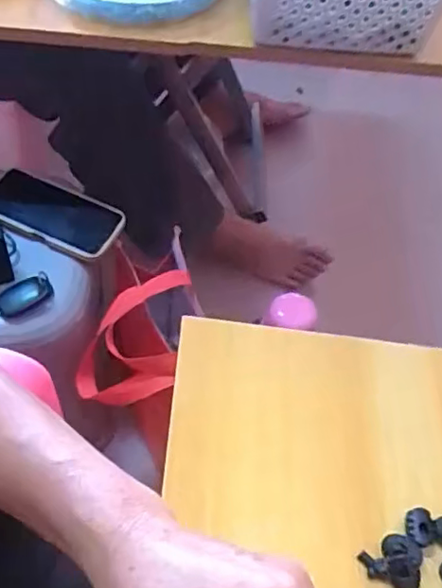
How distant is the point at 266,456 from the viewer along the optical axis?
36.3 cm

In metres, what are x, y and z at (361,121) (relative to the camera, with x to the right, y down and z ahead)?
(0.286, -0.359, 1.285)

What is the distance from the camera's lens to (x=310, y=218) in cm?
130.9

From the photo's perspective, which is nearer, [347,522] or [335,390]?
[347,522]

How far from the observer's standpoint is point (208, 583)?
219 mm

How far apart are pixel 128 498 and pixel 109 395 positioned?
0.366 meters

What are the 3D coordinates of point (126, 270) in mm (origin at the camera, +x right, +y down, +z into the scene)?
(-111, -25, 667)

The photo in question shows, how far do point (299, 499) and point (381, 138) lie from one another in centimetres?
107.2

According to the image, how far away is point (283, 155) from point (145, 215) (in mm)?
400

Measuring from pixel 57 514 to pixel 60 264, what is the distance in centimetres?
45.0

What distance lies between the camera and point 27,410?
282 mm

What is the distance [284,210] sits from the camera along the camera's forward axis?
129.4cm

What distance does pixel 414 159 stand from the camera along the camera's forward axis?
1287mm

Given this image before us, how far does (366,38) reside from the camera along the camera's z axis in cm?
58.7

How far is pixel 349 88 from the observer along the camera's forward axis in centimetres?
134.1

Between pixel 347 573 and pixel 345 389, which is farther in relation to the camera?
pixel 345 389

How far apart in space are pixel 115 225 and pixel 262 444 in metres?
0.395

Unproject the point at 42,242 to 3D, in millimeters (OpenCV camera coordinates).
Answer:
(-210, -59, 672)

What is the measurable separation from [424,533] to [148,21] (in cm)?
50.5

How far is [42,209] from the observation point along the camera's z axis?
690 mm
